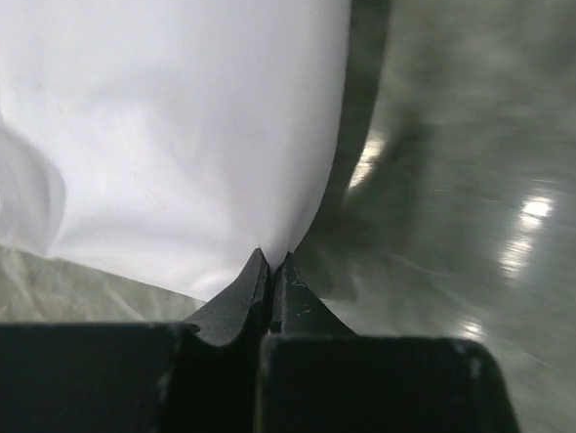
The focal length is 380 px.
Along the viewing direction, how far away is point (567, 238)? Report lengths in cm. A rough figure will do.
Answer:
13cm
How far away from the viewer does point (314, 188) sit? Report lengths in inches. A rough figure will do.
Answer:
6in
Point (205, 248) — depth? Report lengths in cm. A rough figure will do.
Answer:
19cm
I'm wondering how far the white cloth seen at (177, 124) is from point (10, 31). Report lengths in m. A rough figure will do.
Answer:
0.11m
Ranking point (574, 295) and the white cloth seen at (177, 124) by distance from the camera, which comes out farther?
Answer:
the white cloth seen at (177, 124)
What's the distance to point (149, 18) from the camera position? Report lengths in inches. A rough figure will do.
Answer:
7in
